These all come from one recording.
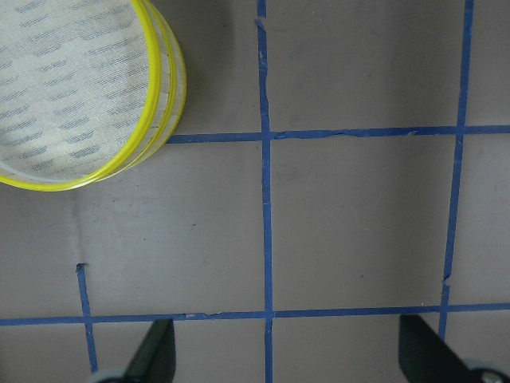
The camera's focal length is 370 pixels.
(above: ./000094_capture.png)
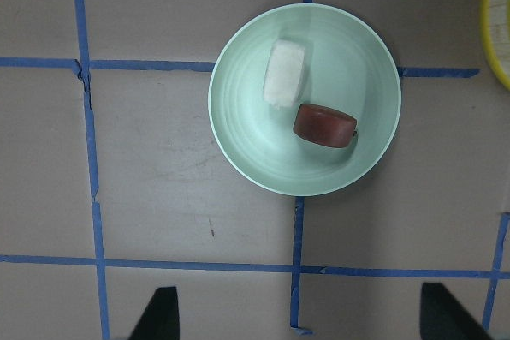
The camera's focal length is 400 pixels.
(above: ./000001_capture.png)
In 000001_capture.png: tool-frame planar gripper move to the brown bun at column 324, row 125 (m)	right by 0.045 / up by 0.058
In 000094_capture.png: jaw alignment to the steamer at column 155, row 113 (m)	left by 0.105 / up by 0.109
